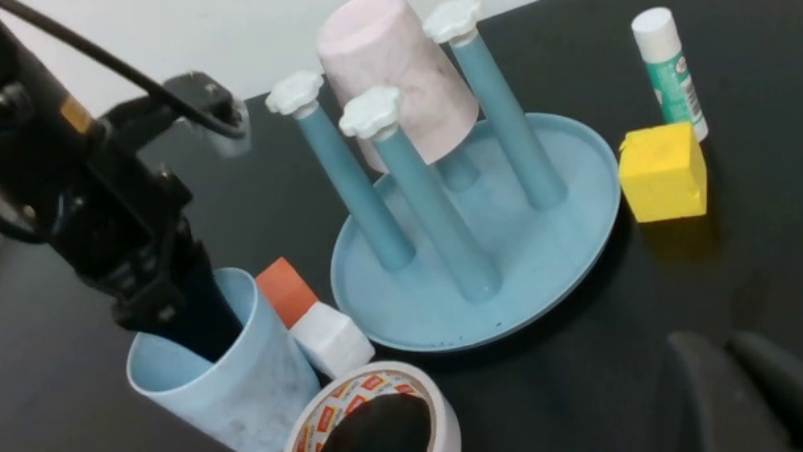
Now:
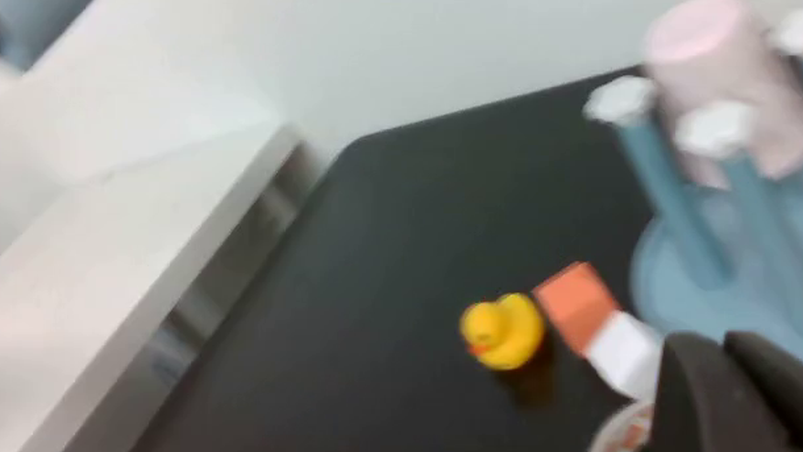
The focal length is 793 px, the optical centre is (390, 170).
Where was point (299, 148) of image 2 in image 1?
hidden
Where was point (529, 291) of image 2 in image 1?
hidden
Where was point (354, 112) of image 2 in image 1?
hidden
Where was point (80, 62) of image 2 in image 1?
out of view
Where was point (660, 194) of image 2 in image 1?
[341, 184]
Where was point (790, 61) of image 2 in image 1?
[445, 50]
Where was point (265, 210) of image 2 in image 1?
out of view
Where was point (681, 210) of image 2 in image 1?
[362, 198]
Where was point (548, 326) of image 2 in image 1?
hidden
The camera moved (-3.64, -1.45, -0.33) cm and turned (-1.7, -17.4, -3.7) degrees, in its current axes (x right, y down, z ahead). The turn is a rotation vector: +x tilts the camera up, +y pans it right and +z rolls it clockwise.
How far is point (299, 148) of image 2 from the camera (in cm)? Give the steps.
Match in image 1: hidden, so can't triangulate
Depth: about 100.9 cm
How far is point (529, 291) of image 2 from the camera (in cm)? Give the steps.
Match in image 1: hidden, so can't triangulate
Depth: about 51.5 cm
